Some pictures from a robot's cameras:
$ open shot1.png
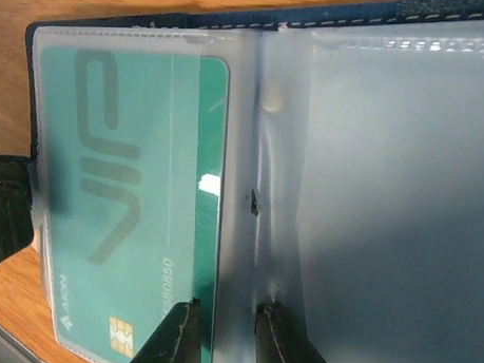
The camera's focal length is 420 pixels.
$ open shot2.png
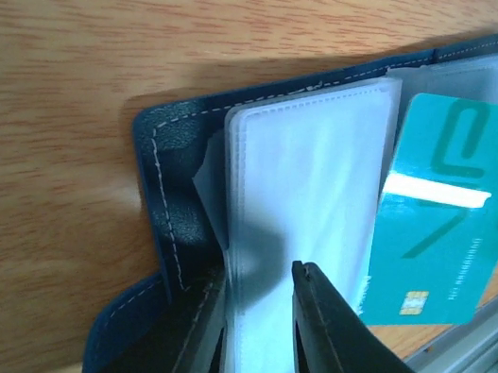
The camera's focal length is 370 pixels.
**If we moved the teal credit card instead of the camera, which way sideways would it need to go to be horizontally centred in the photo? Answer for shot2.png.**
left

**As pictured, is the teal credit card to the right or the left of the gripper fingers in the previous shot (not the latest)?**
left

